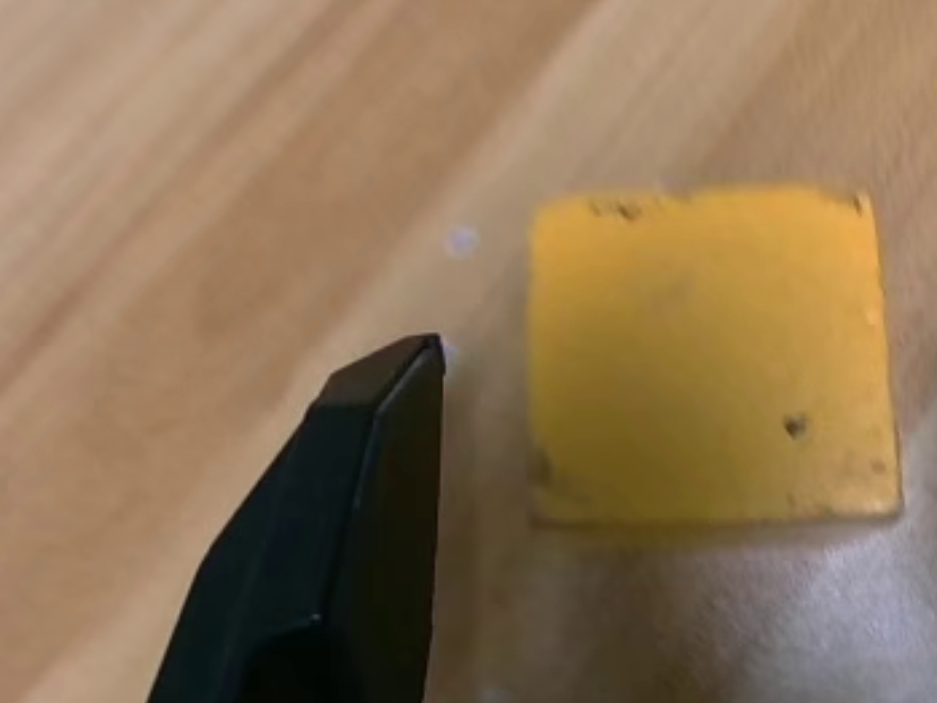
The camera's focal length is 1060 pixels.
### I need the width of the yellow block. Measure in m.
0.039 metres

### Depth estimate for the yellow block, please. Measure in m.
0.114 metres

